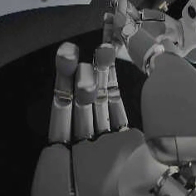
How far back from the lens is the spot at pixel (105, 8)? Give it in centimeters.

36.2cm

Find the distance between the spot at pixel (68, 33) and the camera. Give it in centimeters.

36.2cm

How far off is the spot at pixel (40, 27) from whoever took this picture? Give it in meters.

0.245m

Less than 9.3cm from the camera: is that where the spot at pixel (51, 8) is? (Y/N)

N

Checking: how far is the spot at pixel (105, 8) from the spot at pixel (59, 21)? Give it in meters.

0.190m

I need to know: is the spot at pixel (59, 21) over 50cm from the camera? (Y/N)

N

